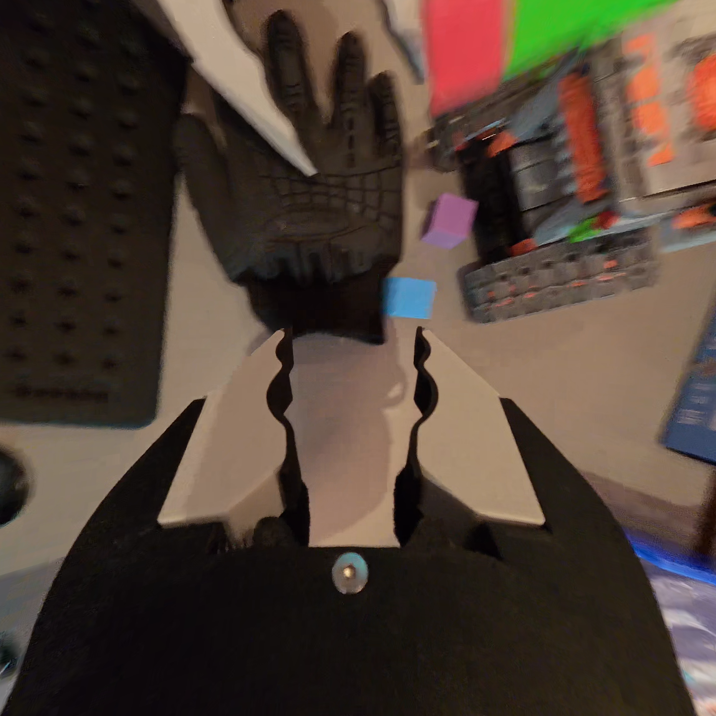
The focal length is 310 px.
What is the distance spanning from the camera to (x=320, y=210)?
199 mm

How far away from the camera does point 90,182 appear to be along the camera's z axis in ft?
0.62

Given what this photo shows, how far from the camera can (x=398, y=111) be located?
20.5 cm

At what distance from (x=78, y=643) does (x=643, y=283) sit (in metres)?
0.24

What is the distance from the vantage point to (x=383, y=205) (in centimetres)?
20.6

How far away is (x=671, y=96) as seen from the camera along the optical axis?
127 millimetres

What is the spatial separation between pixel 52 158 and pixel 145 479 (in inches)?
9.11

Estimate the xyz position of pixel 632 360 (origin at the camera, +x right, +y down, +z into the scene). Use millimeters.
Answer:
(223, 1, 255)

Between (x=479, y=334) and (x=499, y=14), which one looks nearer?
(x=499, y=14)

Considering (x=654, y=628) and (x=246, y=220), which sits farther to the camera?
(x=246, y=220)

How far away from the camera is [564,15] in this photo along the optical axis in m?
0.08

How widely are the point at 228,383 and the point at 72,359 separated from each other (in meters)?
0.17

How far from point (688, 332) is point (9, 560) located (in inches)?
21.40

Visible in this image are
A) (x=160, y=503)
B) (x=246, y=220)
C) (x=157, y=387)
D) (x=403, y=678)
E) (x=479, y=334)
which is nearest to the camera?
(x=403, y=678)

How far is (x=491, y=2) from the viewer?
3.07 inches

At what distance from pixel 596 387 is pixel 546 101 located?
205mm

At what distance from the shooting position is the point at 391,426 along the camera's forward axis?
23.6 cm

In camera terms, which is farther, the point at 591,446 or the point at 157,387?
the point at 591,446

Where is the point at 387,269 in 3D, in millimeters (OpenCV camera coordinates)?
(21, -64, 224)

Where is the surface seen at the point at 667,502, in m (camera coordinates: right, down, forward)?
(0.258, 0.120, 0.261)

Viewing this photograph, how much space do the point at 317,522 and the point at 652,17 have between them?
317mm

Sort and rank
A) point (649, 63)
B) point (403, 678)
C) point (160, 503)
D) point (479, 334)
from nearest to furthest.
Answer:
point (403, 678) < point (160, 503) < point (649, 63) < point (479, 334)

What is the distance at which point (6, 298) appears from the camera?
0.596 ft
